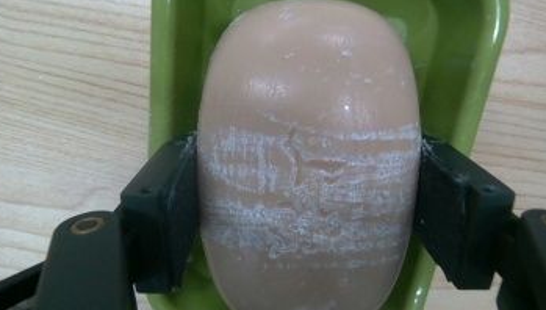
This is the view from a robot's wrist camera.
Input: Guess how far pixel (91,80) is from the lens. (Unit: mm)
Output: 124 mm
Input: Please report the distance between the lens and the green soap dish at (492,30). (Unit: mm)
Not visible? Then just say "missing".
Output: 89 mm
